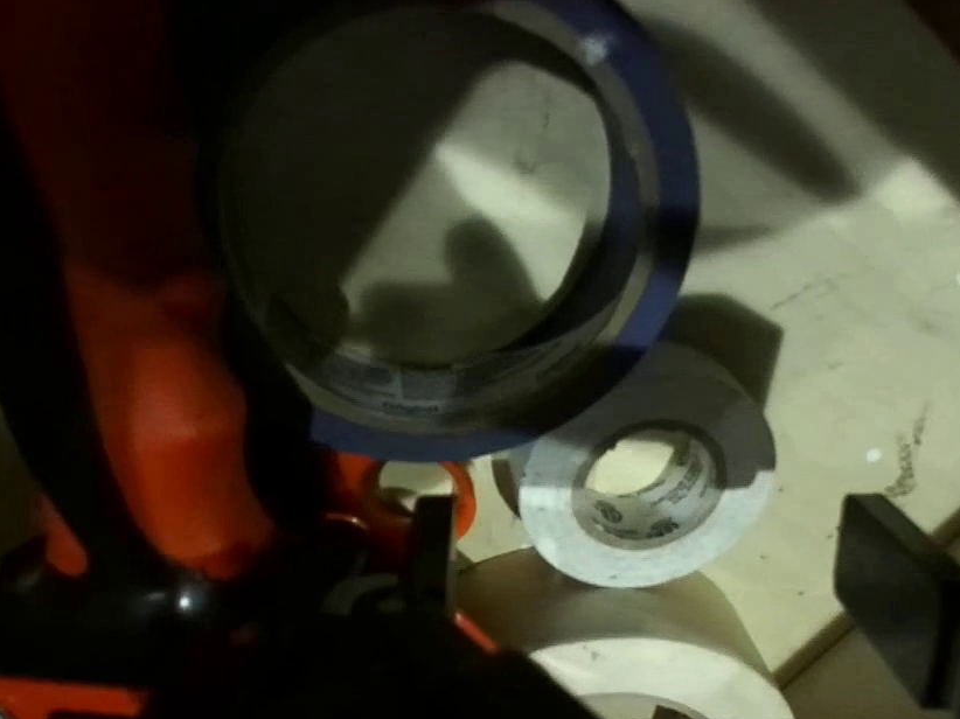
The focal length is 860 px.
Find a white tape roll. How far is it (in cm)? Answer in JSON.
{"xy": [634, 562], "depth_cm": 20.5}
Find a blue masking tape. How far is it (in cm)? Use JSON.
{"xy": [669, 241], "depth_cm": 16.2}
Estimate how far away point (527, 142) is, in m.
0.167
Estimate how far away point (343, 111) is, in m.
0.160
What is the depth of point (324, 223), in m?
0.171
